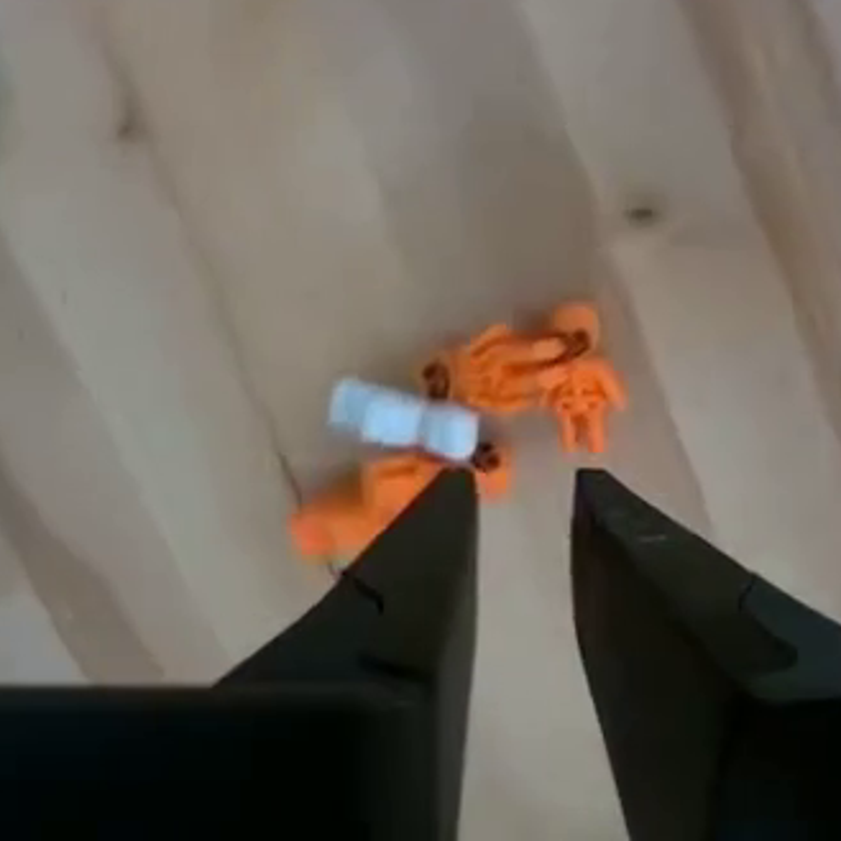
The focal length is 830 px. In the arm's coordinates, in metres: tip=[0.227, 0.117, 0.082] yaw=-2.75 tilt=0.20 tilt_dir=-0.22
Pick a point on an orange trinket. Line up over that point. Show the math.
Orange trinket: at (530, 377)
Going straight down, the gripper lands at: (568, 377)
Offset right in the picture ≈ -0.008 m
Offset up in the picture ≈ 0.000 m
Picture right, in the arm's axes = (cos(yaw), sin(yaw)) = (cos(-2.75), sin(-2.75)) = (-0.924, -0.382)
Picture up, in the arm's axes = (-sin(yaw), cos(yaw)) = (0.382, -0.924)
Move = offset right * picture right + offset up * picture up = -0.008 * (-0.924, -0.382) + 0.000 * (0.382, -0.924) = (0.007, 0.003) m
Goal = tip + move = (0.227, 0.117) + (0.007, 0.003) = (0.234, 0.120) m
Length of the move = sqrt(0.007^2 + 0.003^2) = 0.008 m
Lined up already (within 0.02 m)? 0.008 < 0.02, so yes
